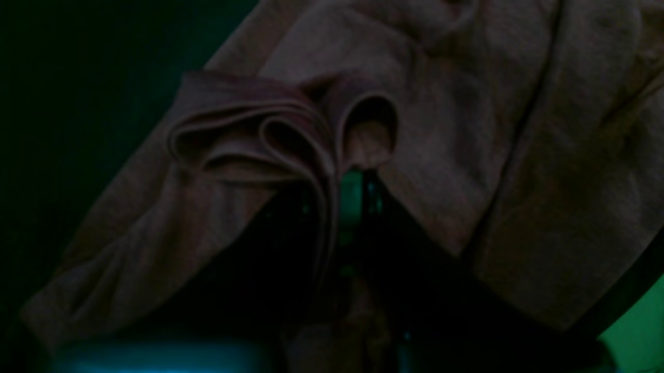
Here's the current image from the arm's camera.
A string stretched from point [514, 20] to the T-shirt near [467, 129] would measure 0.043 m.
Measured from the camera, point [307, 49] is 0.110 m away.
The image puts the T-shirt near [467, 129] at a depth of 0.112 m.
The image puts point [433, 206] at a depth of 0.114 m.
